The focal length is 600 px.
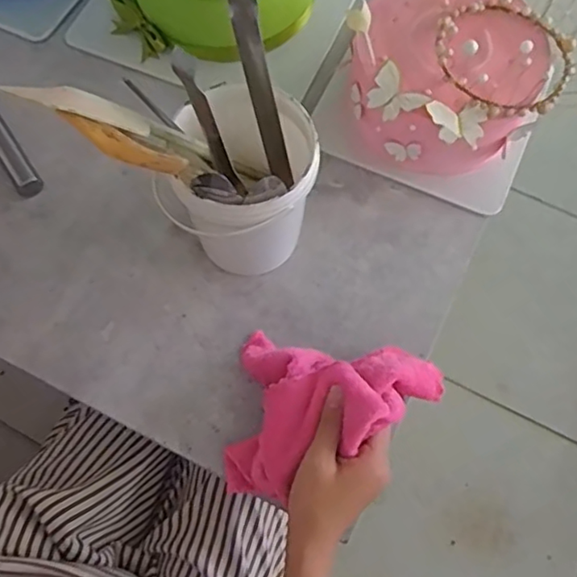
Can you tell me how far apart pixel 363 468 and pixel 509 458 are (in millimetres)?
595

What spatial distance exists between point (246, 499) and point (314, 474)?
13.4 cm

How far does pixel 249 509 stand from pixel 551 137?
93.2cm

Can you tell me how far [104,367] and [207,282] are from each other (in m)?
0.117

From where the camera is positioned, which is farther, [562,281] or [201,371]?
[562,281]

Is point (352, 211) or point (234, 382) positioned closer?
point (234, 382)

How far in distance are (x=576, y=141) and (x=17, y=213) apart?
3.359ft

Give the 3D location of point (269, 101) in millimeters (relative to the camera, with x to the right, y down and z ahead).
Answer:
(-14, -143, 454)

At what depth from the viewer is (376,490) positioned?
0.439 meters

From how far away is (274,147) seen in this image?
0.478 meters

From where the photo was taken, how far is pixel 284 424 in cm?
46.5

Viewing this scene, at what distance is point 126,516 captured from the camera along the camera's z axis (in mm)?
563

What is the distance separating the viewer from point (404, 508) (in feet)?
3.007

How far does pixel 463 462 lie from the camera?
3.033 feet

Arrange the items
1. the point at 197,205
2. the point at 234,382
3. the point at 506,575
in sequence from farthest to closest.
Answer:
the point at 506,575 → the point at 234,382 → the point at 197,205

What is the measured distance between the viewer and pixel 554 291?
1073 mm

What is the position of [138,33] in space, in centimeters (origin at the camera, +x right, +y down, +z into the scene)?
(-16.2, -27.5, 64.1)

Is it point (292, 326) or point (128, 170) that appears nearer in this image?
point (292, 326)

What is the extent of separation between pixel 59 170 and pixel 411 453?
26.31 inches

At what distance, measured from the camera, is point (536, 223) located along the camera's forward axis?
3.511ft

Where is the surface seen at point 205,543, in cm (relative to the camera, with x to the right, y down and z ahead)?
(-7.4, 22.6, 52.8)

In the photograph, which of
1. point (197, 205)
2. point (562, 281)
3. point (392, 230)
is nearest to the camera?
point (197, 205)

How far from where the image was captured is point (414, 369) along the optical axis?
0.460 m
